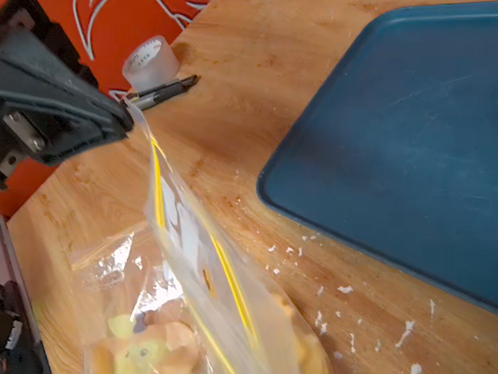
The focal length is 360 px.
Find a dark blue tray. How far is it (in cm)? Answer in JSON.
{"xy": [402, 167], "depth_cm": 31.4}
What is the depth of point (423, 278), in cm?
25.5
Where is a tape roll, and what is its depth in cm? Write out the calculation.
Pixel: (150, 69)
Edges: (128, 80), (173, 52)
Size in the image = √((173 - 128)² + (80 - 52)²) = 53 px
Physical size ≈ 8.9 cm
Depth = focal length · physical size / size in the image = 360 · 8.9 / 53 = 60.5 cm
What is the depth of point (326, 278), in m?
0.303
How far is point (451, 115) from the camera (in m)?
0.315
